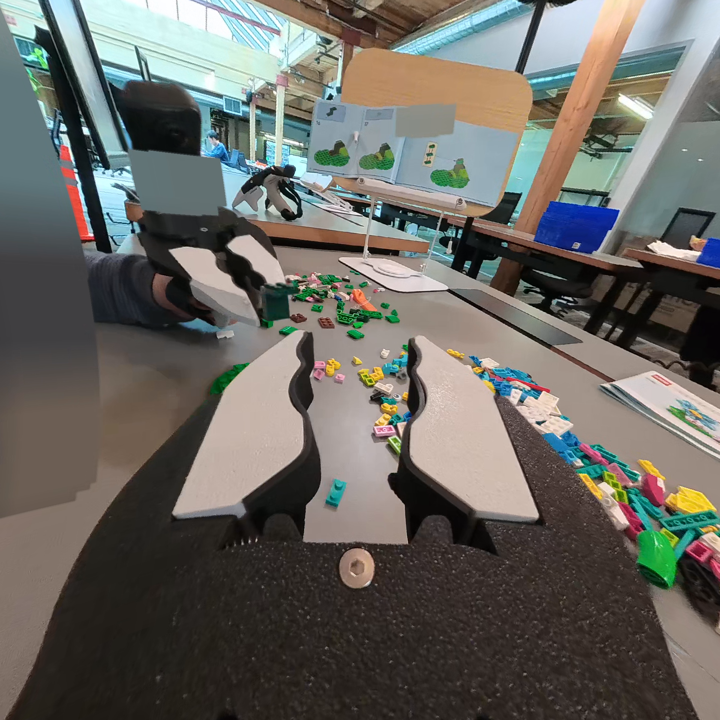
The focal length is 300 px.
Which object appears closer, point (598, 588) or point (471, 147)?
point (598, 588)

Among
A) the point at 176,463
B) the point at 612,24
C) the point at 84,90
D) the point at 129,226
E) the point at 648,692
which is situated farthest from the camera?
the point at 612,24

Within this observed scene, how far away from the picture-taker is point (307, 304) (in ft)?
1.449

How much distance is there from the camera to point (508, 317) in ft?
1.854

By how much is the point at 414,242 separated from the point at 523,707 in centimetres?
94.0

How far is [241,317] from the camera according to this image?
21.0cm

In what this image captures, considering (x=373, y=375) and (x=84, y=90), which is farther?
(x=84, y=90)

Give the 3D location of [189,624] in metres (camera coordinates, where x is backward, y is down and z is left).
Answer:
(-0.043, 0.038, 0.024)

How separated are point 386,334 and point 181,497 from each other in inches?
13.76

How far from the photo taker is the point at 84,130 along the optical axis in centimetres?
51.0

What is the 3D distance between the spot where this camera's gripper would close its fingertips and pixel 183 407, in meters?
0.162

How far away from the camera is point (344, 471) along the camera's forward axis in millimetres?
202

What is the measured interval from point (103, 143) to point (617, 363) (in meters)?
0.855

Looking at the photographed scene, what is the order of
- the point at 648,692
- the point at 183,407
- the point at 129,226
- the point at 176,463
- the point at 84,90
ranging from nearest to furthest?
the point at 648,692
the point at 176,463
the point at 183,407
the point at 84,90
the point at 129,226

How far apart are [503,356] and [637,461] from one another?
0.587ft

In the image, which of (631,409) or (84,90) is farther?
(84,90)

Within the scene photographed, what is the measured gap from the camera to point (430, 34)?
3967 millimetres

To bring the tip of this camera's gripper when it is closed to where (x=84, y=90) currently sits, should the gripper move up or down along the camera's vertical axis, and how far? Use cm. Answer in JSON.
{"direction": "up", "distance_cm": 38.2}

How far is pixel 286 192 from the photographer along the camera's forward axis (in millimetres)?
777

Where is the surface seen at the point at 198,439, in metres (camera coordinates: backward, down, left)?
(-0.076, 0.020, 0.041)

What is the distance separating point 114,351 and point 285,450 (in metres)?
0.278

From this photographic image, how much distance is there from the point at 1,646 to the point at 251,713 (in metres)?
0.151

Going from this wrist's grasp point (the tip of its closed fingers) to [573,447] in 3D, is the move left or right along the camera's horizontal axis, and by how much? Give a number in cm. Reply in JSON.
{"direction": "right", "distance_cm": 18.2}

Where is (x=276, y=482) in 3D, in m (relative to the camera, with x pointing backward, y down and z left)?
(-0.066, 0.027, 0.018)

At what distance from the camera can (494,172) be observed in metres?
0.555

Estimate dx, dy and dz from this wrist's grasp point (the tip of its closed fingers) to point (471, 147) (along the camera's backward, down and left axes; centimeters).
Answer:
(-40.9, -37.7, -20.4)

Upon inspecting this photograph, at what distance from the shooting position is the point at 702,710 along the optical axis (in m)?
0.129
